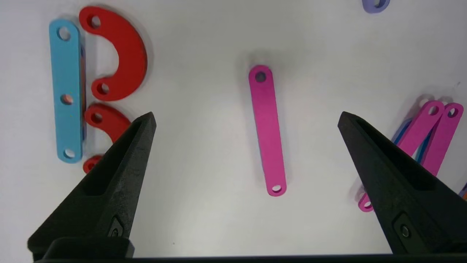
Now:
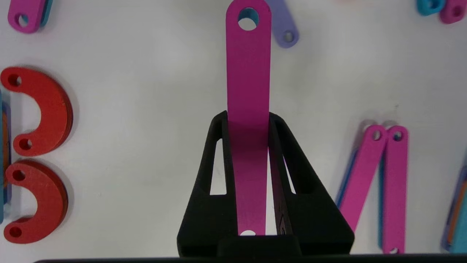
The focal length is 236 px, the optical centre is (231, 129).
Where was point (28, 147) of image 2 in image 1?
[104, 92]
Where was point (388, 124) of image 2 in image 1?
[444, 100]
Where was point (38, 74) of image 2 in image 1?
[116, 16]
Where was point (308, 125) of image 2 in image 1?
[371, 94]
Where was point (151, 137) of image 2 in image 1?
[222, 91]
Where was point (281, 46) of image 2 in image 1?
[367, 11]
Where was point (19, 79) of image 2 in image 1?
[96, 20]
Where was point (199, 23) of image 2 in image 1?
out of view
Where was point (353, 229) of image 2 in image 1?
hidden
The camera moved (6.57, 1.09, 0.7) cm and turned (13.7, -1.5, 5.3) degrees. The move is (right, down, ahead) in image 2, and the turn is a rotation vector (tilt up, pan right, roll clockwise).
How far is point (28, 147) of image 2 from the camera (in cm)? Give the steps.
In image 1: (104, 92)
Lens distortion: small
Corrected for the turn = (104, 92) rotated by (-13.7, 1.5, -5.3) degrees = (112, 160)
Shift in x = 112 - 28 = 84 px
Pixels from centre = 112 - 231 = -119 px
Depth = (focal length × move right - pixels from centre × move ahead) / shift = (236 × 6.57 - (-119) × 0.7) / 84 = (1550.52 - (-83.3)) / 84 = 1633.82 / 84 = 19.5 cm
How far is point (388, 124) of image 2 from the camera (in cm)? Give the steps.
In image 1: (444, 100)
Lens distortion: small
Corrected for the turn = (444, 100) rotated by (-13.7, 1.5, -5.3) degrees = (452, 136)
Shift in x = 452 - 388 = 64 px
Pixels from centre = 452 - 231 = 221 px
Depth = (focal length × move right - pixels from centre × move ahead) / shift = (236 × 6.57 - 221 × 0.7) / 64 = (1550.52 - 154.7) / 64 = 1395.82 / 64 = 21.8 cm
